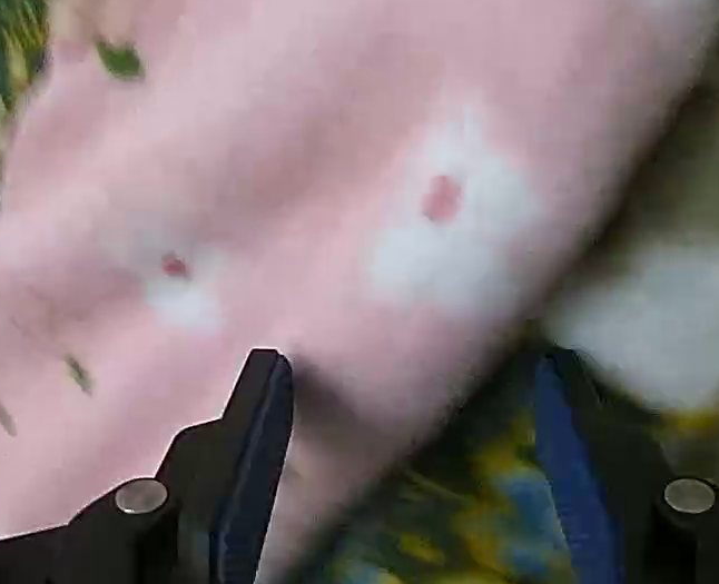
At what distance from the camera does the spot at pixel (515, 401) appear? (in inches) Approximately 5.1 inches.
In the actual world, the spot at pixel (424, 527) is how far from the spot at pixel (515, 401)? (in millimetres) That's roughly 41 millimetres.
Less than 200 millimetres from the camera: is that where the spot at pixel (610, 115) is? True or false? true
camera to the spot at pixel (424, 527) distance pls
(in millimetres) 149 millimetres.
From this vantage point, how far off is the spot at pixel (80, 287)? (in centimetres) Estimated at 19.4 centimetres.
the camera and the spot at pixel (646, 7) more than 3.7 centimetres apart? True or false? true
